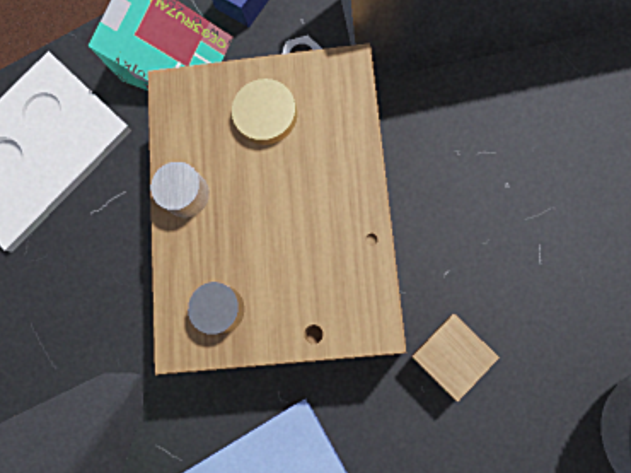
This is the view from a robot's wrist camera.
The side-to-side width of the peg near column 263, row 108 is 3.5 cm.
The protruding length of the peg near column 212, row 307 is 1.7 cm.
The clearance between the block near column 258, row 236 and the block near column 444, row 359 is 0.5 cm.
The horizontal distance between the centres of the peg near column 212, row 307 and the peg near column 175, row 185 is 6.6 cm.
